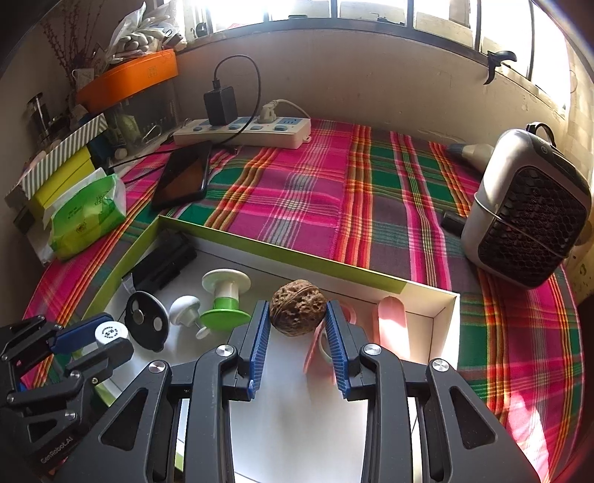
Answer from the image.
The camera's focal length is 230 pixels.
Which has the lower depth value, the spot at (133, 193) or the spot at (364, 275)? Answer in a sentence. Between the spot at (133, 193) and the spot at (364, 275), the one closer to the camera is the spot at (364, 275).
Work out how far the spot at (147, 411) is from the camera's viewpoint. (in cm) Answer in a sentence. The camera sees the spot at (147, 411) at a depth of 4.4 centimetres.
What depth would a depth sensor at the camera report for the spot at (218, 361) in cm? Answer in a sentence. Looking through the camera, the spot at (218, 361) is about 7.2 centimetres away.
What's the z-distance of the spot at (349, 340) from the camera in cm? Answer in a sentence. The range from the camera to the spot at (349, 340) is 8.5 centimetres.
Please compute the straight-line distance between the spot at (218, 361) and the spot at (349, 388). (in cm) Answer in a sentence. The 3D distance between the spot at (218, 361) and the spot at (349, 388) comes to 4.7 centimetres.
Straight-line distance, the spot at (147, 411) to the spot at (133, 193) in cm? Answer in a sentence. From the spot at (147, 411) to the spot at (133, 193) it is 33.4 centimetres.
